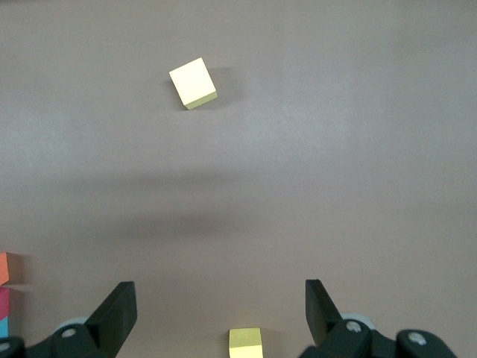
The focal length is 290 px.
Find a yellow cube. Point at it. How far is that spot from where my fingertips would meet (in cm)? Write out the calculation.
Where the fingertips would meet: pixel (221, 285), depth ≈ 16.4 cm
Yellow cube: pixel (191, 78), depth ≈ 48.5 cm
Forward = object depth − fingertip depth = 48.5 − 16.4 = 32.1 cm
Right of the fingertips ≈ -7.2 cm
Down from the fingertips ≈ -23.1 cm
Straight-line distance = √(forward² + right² + down²) = √(32.1² + (-7.2)² + (-23.1)²) = 40.2 cm
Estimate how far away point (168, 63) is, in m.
0.54
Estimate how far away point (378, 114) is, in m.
0.55
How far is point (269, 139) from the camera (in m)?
0.56
